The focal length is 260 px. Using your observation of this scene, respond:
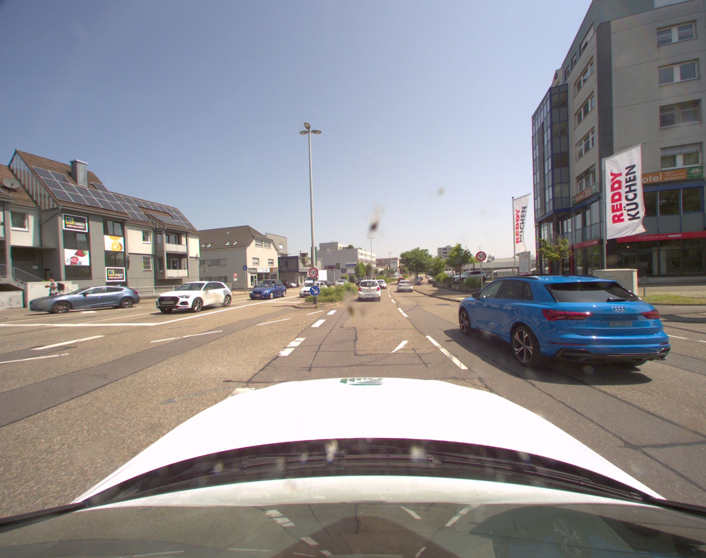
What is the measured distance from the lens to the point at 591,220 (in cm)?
2279

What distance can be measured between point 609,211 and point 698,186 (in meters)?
13.4

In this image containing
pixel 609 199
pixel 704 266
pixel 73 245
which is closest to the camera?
pixel 609 199

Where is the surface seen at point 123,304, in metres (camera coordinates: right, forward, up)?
(-14.39, 16.22, -1.63)

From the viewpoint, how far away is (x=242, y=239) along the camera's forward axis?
49006 millimetres

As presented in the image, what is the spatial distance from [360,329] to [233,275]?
3933 centimetres

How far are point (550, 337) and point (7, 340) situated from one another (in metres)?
13.3

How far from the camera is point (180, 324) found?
9.81 m

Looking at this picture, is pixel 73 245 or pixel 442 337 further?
pixel 73 245

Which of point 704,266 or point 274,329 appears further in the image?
point 704,266

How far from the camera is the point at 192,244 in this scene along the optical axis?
36.4m

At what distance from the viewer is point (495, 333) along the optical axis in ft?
18.2

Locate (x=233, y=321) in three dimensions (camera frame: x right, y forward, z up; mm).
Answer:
(-4762, 10067, -1676)

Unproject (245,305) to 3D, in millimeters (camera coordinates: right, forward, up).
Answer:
(-7049, 16543, -1732)

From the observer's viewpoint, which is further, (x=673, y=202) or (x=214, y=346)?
(x=673, y=202)

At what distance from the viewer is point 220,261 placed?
4871 cm

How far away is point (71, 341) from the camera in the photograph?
7012 mm

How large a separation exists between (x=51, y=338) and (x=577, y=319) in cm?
1247

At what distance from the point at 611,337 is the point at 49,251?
3488cm

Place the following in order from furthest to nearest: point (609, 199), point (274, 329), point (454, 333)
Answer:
point (609, 199) → point (274, 329) → point (454, 333)

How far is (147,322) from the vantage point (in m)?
10.5

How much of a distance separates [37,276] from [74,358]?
2685 centimetres

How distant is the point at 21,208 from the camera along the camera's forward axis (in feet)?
69.6
